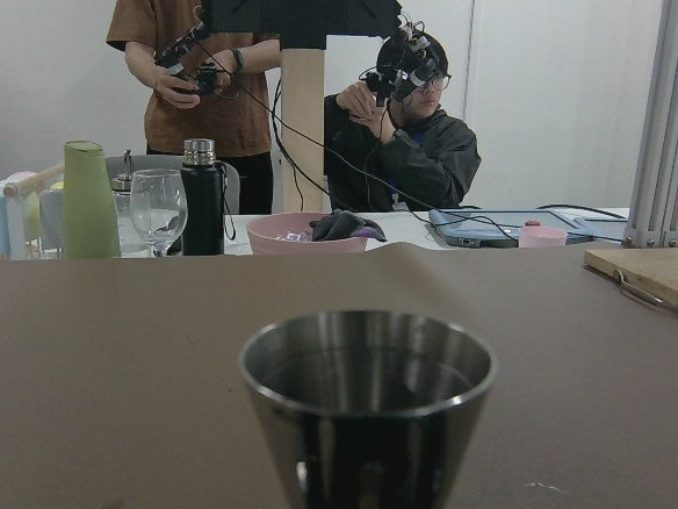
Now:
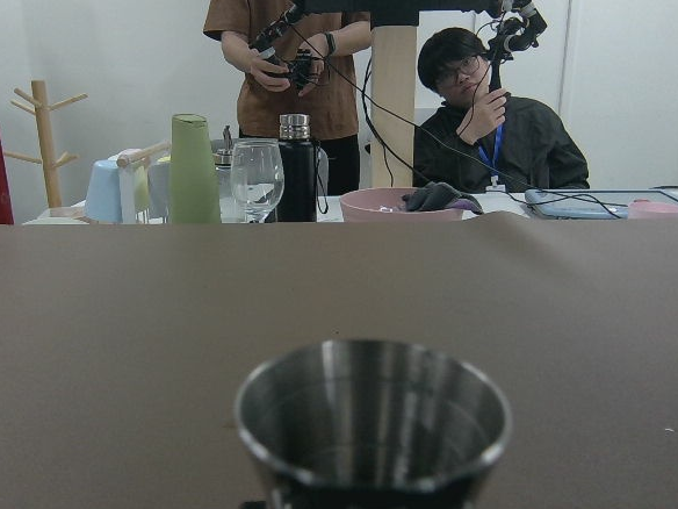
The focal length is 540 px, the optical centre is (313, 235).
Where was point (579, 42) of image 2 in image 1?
[480, 63]
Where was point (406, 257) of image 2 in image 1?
[308, 295]
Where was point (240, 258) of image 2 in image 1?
[136, 301]
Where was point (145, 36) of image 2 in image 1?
[46, 41]
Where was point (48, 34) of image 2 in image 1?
out of view
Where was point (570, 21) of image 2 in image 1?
[471, 43]
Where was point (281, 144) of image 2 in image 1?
[185, 170]
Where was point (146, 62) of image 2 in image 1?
[47, 68]
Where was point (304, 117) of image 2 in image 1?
[210, 143]
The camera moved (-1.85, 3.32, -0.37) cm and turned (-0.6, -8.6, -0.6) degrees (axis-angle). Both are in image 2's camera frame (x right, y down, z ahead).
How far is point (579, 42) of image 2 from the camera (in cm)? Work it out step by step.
Same point in image 1: (480, 63)
Lens distortion: small
Corrected for the turn = (480, 63) rotated by (0.6, 8.6, 0.6) degrees = (577, 48)
Parallax in y = 48 - 42 = 6 px, too small to triangulate
Estimated depth: about 249.3 cm
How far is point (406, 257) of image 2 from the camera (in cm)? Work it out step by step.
Same point in image 1: (308, 295)
Lens distortion: small
Corrected for the turn = (308, 295) rotated by (0.6, 8.6, 0.6) degrees = (389, 290)
Parallax in y = 290 - 257 = 33 px
Pixels from centre = 290 - 235 = 55 px
Depth = (focal length * move down - pixels from centre * move ahead) / parallax = (540 * 3.32 - 55 * (-0.37)) / 33 = (1792.8 - (-20.35)) / 33 = 1813.15 / 33 = 54.9 cm
